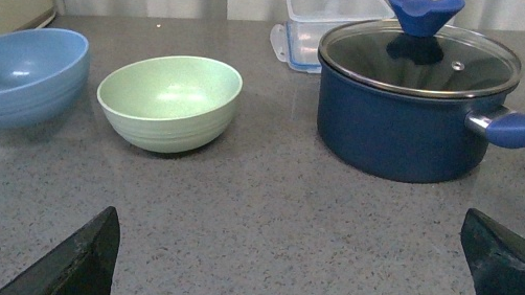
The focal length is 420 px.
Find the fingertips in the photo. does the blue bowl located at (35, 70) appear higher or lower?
In the photo, the blue bowl located at (35, 70) appears higher than the fingertips.
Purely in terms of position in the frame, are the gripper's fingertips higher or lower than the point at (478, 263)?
The gripper's fingertips are higher in the frame.
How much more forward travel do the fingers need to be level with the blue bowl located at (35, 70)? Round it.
34 centimeters.
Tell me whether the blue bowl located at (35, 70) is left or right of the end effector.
It's left for the blue bowl located at (35, 70).
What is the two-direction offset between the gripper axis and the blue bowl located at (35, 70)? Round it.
Go 24 centimeters left and 10 centimeters down.
